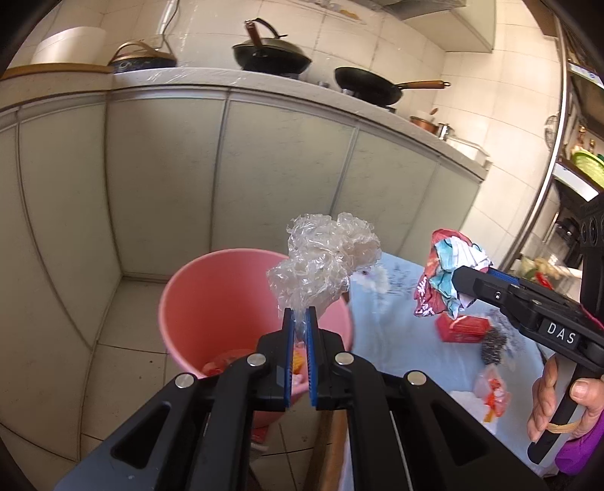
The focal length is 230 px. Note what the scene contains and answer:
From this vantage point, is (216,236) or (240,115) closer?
(240,115)

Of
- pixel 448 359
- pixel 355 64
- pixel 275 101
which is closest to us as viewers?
pixel 448 359

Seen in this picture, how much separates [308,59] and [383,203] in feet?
2.129

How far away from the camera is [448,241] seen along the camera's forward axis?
0.496 feet

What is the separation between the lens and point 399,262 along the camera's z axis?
1.383 feet

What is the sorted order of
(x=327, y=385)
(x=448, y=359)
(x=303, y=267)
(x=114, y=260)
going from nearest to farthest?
(x=327, y=385) < (x=303, y=267) < (x=448, y=359) < (x=114, y=260)

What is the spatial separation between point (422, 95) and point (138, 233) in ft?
5.549

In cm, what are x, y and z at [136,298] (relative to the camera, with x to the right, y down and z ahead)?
(-62.0, 15.8, 71.1)

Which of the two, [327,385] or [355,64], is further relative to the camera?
[355,64]

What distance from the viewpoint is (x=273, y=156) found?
2.087 feet

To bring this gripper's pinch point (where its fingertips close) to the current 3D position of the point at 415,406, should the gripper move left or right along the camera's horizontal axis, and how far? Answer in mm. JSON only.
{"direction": "right", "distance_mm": 34}

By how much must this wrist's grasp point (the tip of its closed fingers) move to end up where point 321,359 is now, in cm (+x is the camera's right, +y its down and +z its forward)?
(0.8, 0.3, -5.2)

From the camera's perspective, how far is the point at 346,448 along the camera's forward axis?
14.2cm

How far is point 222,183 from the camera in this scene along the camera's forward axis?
647 mm

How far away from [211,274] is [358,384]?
29.3cm

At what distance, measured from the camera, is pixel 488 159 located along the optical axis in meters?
0.799

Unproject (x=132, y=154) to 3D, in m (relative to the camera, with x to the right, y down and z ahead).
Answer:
(-0.496, -0.301, 0.504)

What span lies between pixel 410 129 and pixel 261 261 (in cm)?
68.9

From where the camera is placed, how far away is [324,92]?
0.535 m

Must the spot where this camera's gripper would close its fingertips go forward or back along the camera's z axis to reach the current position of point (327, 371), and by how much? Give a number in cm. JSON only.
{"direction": "back", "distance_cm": 5.6}

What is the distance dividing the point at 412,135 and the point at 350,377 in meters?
0.840

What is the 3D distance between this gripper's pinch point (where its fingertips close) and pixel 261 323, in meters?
0.291

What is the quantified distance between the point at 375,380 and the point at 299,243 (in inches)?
3.88

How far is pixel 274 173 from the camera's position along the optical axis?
67.1cm

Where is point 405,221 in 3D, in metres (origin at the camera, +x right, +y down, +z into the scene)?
(0.439, -0.149, 0.903)

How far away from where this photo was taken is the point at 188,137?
536 millimetres
